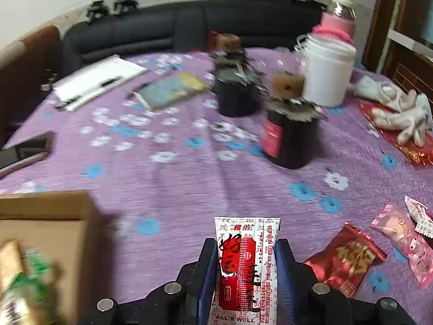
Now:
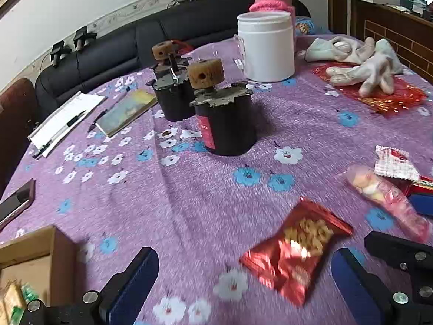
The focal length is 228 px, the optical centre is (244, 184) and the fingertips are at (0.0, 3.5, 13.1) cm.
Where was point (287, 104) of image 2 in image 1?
[341, 134]
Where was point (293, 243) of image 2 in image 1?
[344, 260]
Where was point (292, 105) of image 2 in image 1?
[345, 136]
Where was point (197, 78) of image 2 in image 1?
[282, 87]
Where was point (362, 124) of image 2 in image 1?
[399, 169]
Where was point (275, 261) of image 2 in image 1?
[328, 273]
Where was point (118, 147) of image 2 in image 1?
[162, 125]
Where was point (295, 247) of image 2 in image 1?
[345, 264]
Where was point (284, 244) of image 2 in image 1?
[337, 259]
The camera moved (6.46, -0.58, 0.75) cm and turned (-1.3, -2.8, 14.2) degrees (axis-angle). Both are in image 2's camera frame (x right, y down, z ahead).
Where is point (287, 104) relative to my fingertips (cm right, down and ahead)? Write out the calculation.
Match in image 1: (341, 134)
Lens distortion: too large to triangulate
Depth by eye ≈ 24.7 cm
Right of the camera ≈ 4.9 cm
Down from the camera ≈ -9.2 cm
From the fingertips = (right, down, depth) - fingertips = (4.9, -9.2, 24.7) - (0.0, 3.5, 13.1) = (4.9, -12.7, 11.6) cm
Between the fingers? no
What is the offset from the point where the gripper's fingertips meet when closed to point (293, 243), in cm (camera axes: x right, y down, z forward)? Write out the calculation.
Match in image 1: (344, 260)
Lens distortion: too large to triangulate
Depth by eye ≈ 14.8 cm
Right of the camera ≈ 3.3 cm
Down from the camera ≈ 4.0 cm
From the fingertips = (right, down, depth) - fingertips = (3.3, 4.0, 14.8) - (0.0, 3.5, 13.1) = (3.3, 0.5, 1.7) cm
Between the fingers? no
